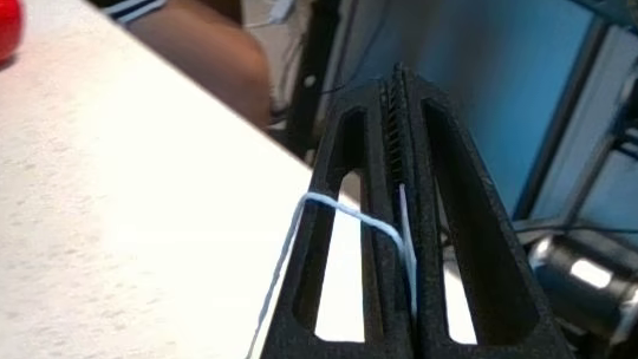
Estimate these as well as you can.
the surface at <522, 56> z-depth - 62.1in
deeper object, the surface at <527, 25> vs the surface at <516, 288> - the surface at <527, 25>
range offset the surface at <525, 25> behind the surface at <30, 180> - 40.4in
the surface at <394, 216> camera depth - 3.9in
